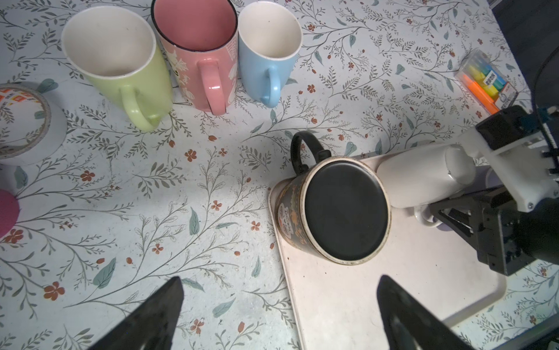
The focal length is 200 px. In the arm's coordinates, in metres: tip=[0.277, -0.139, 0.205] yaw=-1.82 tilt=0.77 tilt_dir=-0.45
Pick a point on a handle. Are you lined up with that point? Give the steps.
Handle: pixel (206, 64)
Going straight down, the gripper lands at: (251, 255)
Gap right in the image ~ -0.059 m
Gap up in the image ~ 0.185 m
Image right, in the arm's axes = (cos(yaw), sin(yaw)) = (cos(-1.82), sin(-1.82)) = (-0.247, -0.969)
Image up, in the arm's axes = (-sin(yaw), cos(yaw)) = (0.969, -0.247)
Move = gap right * image right + gap up * image up = -0.059 * (-0.247, -0.969) + 0.185 * (0.969, -0.247) = (0.194, 0.011) m
Target = tip + move = (0.277, -0.139) + (0.194, 0.011) = (0.471, -0.128) m
Distance to move = sqrt(0.194**2 + 0.011**2) = 0.194 m
Lined up (within 0.02 m)? 0.194 >= 0.02, so no
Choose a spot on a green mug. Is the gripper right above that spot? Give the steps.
Green mug: pixel (109, 44)
Going straight down, the gripper lands at: (251, 255)
Gap right in the image ~ -0.176 m
Gap up in the image ~ 0.225 m
Image right, in the arm's axes = (cos(yaw), sin(yaw)) = (cos(-1.82), sin(-1.82)) = (-0.247, -0.969)
Image up, in the arm's axes = (-sin(yaw), cos(yaw)) = (0.969, -0.247)
Move = gap right * image right + gap up * image up = -0.176 * (-0.247, -0.969) + 0.225 * (0.969, -0.247) = (0.261, 0.115) m
Target = tip + move = (0.277, -0.139) + (0.261, 0.115) = (0.538, -0.024) m
Distance to move = sqrt(0.261**2 + 0.115**2) = 0.285 m
Lined up (within 0.02 m)? 0.285 >= 0.02, so no
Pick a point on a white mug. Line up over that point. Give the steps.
White mug: pixel (428, 173)
Going straight down, the gripper lands at: (251, 255)
Gap right in the image ~ 0.231 m
Gap up in the image ~ 0.099 m
Image right, in the arm's axes = (cos(yaw), sin(yaw)) = (cos(-1.82), sin(-1.82)) = (-0.247, -0.969)
Image up, in the arm's axes = (-sin(yaw), cos(yaw)) = (0.969, -0.247)
Move = gap right * image right + gap up * image up = 0.231 * (-0.247, -0.969) + 0.099 * (0.969, -0.247) = (0.039, -0.248) m
Target = tip + move = (0.277, -0.139) + (0.039, -0.248) = (0.316, -0.387) m
Distance to move = sqrt(0.039**2 + (-0.248)**2) = 0.251 m
Lined up to begin with (within 0.02 m)? 0.251 >= 0.02, so no
